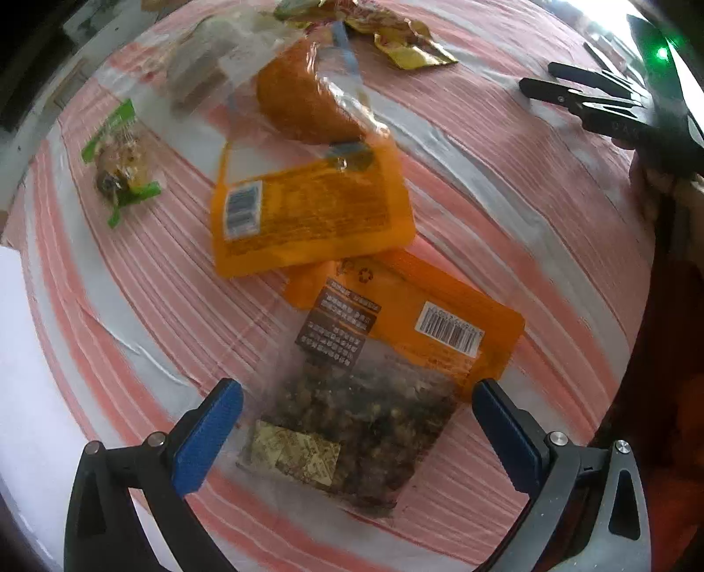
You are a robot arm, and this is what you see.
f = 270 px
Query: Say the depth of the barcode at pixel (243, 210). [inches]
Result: 5.0 inches
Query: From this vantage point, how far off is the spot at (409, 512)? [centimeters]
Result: 12.5 centimeters
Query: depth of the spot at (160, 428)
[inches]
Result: 5.0 inches
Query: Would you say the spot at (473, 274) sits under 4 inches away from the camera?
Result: no
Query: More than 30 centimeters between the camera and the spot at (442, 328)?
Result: no
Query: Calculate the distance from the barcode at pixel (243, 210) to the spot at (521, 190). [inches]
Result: 6.6 inches
